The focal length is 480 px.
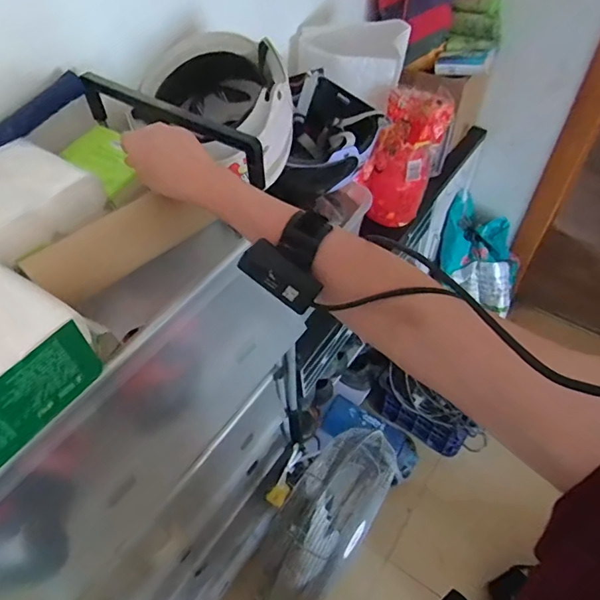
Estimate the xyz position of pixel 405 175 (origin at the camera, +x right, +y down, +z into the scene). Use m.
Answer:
(0.216, -0.255, 0.985)

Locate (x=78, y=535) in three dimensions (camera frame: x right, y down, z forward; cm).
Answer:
(-23.3, 24.8, 50.5)

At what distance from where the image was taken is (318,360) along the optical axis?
0.998m

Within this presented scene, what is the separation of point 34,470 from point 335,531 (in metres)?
0.976

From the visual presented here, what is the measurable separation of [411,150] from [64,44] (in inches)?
24.77

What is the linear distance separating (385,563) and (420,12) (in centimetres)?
150.2

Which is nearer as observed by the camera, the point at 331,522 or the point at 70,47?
the point at 70,47

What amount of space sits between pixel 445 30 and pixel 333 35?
412 millimetres

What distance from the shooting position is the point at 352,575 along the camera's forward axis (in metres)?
1.424

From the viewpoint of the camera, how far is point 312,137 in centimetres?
92.2

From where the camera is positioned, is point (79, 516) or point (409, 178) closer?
point (79, 516)

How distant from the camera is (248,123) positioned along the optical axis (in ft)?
1.984

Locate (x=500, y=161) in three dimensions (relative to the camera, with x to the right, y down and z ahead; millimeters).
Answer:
(584, -404, 1402)

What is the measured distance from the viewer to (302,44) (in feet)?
3.114

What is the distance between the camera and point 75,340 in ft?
1.385

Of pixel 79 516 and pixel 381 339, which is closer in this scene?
pixel 381 339

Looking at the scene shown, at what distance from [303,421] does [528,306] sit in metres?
1.206

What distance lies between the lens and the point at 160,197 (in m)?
0.482

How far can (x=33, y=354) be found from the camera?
1.296 ft

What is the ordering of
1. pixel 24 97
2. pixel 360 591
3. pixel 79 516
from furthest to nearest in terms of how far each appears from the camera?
1. pixel 360 591
2. pixel 24 97
3. pixel 79 516

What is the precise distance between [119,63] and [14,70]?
0.468 feet

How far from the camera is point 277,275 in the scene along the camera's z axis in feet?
1.321

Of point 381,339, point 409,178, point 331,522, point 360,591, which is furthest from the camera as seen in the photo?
point 360,591
